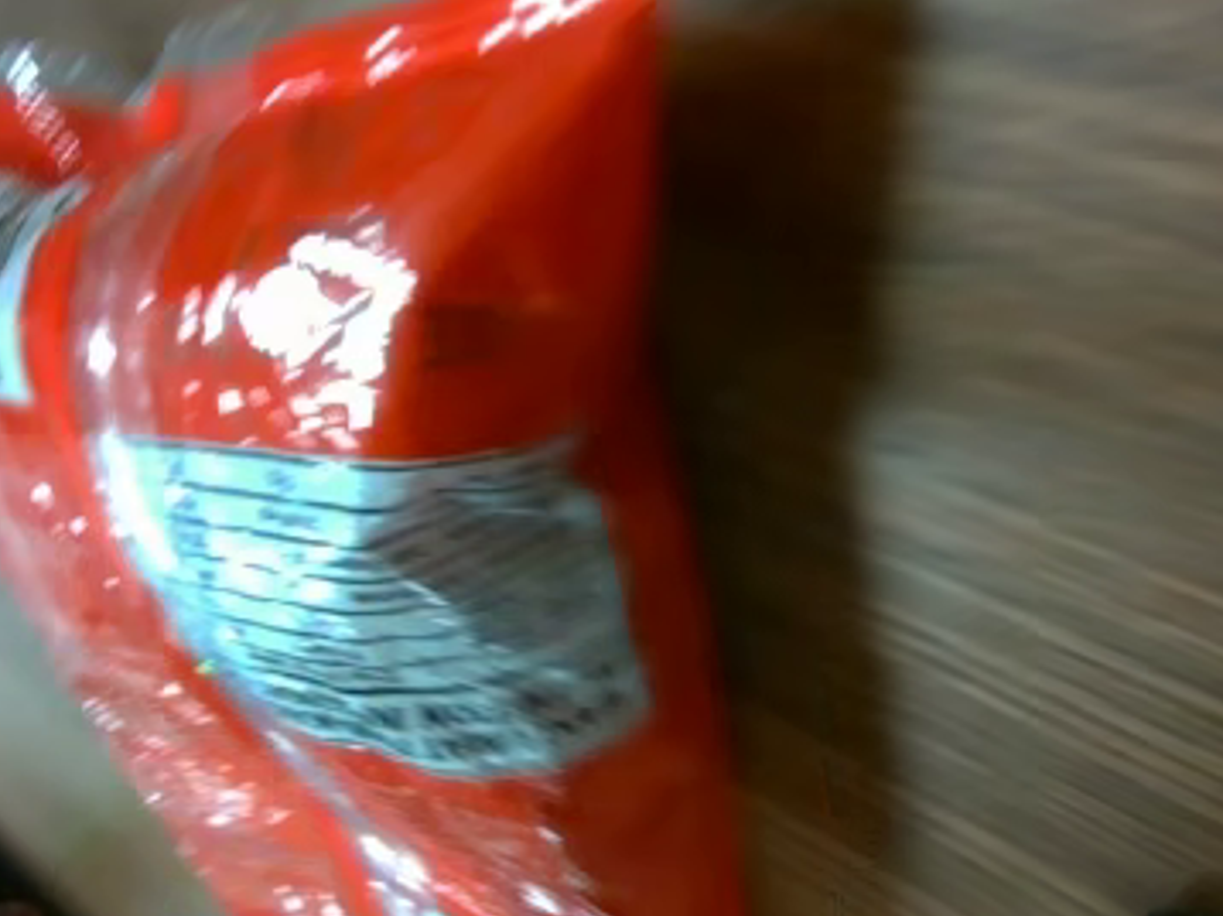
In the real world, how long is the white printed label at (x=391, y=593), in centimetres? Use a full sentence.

Judging from the image, the white printed label at (x=391, y=593) is about 4.1 centimetres long.

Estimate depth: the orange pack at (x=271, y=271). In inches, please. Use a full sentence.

Seen from the camera, the orange pack at (x=271, y=271) lies at a depth of 3.1 inches.

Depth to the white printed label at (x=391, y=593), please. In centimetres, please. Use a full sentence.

The depth of the white printed label at (x=391, y=593) is 8.3 centimetres.

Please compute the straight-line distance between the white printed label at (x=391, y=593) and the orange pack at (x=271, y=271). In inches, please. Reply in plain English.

Straight-line distance, the white printed label at (x=391, y=593) to the orange pack at (x=271, y=271): 1.0 inches.

